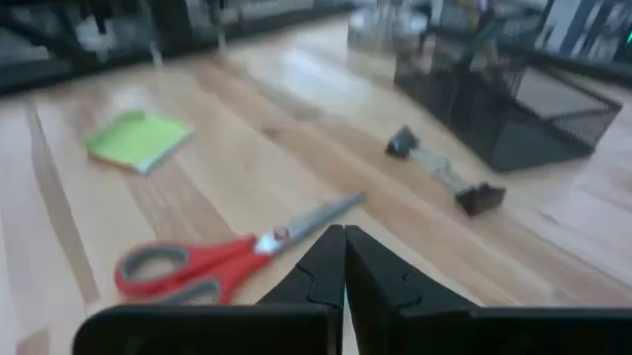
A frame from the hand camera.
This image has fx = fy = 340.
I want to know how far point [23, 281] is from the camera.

About 21.4 cm

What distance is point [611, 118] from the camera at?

About 28.3 cm

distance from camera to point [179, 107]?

About 39.5 cm

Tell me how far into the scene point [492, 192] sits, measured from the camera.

About 25.7 cm

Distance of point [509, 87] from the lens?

About 37.0 cm

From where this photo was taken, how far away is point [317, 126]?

About 35.9 cm

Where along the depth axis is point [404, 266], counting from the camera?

About 7.5 cm

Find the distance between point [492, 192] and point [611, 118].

About 13.3 cm

